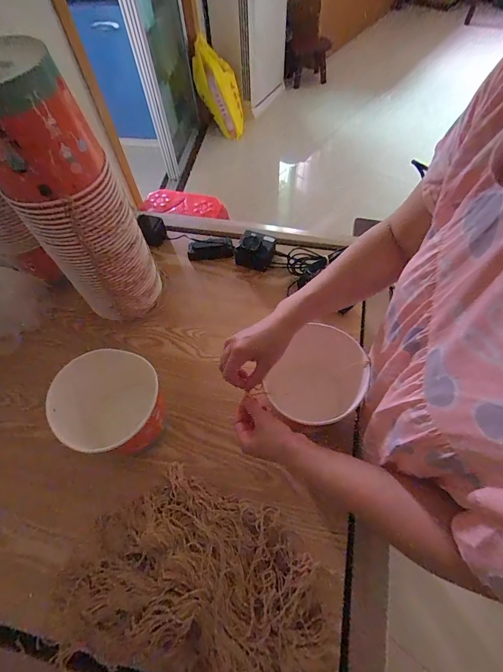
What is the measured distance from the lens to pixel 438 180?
351mm

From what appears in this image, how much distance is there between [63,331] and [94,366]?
259 millimetres

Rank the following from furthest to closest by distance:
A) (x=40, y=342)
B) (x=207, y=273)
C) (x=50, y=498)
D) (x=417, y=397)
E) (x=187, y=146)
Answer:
(x=187, y=146), (x=207, y=273), (x=40, y=342), (x=50, y=498), (x=417, y=397)

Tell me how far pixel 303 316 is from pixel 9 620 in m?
0.60

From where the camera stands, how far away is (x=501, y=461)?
0.23 meters

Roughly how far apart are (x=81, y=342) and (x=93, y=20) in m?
2.08

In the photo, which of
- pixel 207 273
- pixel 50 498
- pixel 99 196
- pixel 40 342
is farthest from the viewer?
pixel 207 273

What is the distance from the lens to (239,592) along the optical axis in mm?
422

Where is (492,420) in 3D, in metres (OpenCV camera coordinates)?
(0.171, 0.060, 0.237)

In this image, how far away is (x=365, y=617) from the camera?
46.4 cm

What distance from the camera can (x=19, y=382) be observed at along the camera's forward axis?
2.086 feet

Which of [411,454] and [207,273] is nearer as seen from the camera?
[411,454]

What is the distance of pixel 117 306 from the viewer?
0.66 meters

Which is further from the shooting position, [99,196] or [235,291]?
[235,291]

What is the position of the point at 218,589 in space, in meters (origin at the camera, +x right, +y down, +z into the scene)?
(-0.043, 0.329, 0.420)

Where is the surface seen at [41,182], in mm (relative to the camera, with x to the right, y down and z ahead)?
(-279, -202, 437)

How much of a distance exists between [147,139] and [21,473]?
7.744ft

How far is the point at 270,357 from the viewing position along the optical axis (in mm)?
475

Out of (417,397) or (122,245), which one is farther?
(122,245)

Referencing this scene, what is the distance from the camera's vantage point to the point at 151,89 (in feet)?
6.44

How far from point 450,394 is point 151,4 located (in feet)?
7.46

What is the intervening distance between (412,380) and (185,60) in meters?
2.50

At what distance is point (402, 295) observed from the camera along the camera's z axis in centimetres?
37.0
